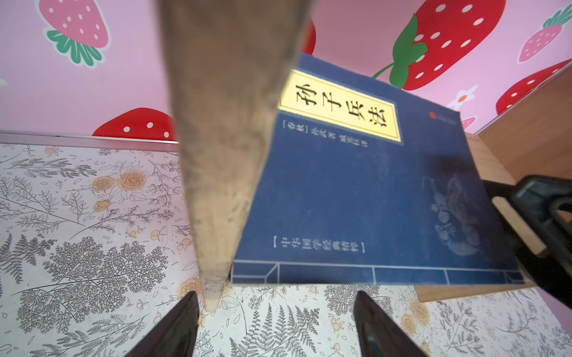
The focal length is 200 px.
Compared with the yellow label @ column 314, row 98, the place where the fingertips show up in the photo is lower.
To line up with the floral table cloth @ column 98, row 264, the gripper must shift left.
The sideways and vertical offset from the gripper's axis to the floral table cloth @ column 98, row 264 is 0.245 m to the left and 0.124 m down.
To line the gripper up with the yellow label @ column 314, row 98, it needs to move 0.026 m to the right.
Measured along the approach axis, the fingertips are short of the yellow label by 0.079 m.
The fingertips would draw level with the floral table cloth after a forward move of 0.145 m.
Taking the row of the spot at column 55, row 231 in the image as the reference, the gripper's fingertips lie below it.
